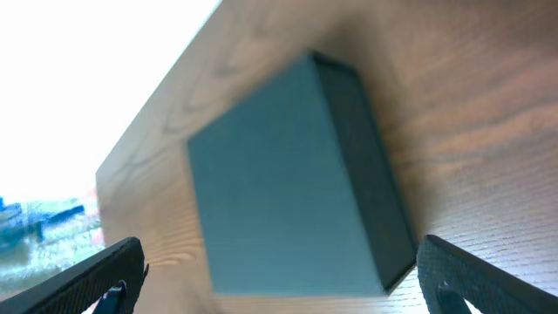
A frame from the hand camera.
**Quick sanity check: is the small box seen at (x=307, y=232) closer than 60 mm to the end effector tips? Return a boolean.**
false

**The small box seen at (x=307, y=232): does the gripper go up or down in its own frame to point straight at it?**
down

